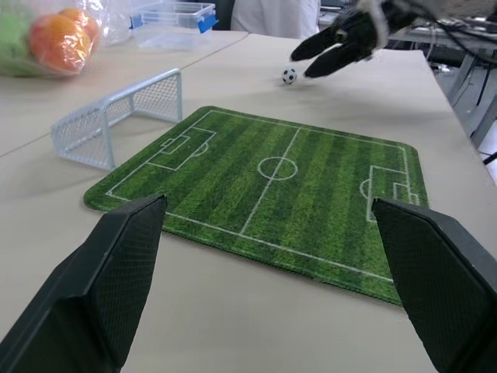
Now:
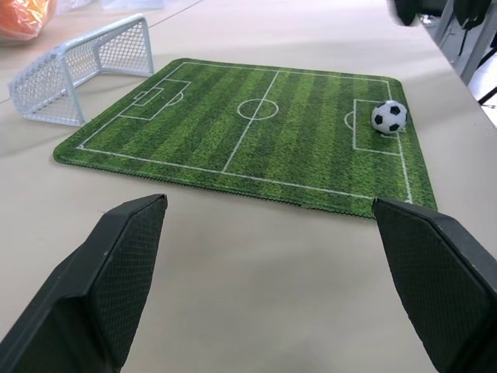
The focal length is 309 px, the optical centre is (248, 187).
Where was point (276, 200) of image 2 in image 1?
[289, 270]
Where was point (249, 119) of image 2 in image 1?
[269, 178]
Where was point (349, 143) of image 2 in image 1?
[363, 214]
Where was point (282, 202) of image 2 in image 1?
[295, 273]
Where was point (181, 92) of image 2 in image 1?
[206, 143]
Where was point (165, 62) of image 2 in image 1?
[193, 109]
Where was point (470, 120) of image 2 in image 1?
[484, 198]
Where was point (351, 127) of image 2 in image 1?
[366, 196]
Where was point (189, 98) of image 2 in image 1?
[214, 150]
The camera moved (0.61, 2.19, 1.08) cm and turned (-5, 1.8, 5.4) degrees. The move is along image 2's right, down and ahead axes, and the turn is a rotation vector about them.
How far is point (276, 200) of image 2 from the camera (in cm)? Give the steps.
Same point in image 1: (289, 270)
Lens distortion: small
Without the rotation = (289, 270) rotated by (5, -1.8, -5.4) degrees = (285, 238)
Parallax in y = 238 - 200 = 38 px
Pixels from centre = 238 - 187 = 51 px
Depth = (focal length × move down - pixels from centre × move ahead) / parallax = (309 × 2.19 - 51 × 1.08) / 38 = (676.71 - 55.08) / 38 = 621.63 / 38 = 16.4 cm
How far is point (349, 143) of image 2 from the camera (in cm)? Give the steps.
Same point in image 1: (363, 214)
Lens distortion: small
Without the rotation = (363, 214) rotated by (5, -1.8, -5.4) degrees = (353, 177)
Parallax in y = 177 - 143 = 34 px
Pixels from centre = 177 - 187 = -10 px
Depth = (focal length × move down - pixels from centre × move ahead) / parallax = (309 × 2.19 - (-10) × 1.08) / 34 = (676.71 - (-10.8)) / 34 = 687.51 / 34 = 20.2 cm
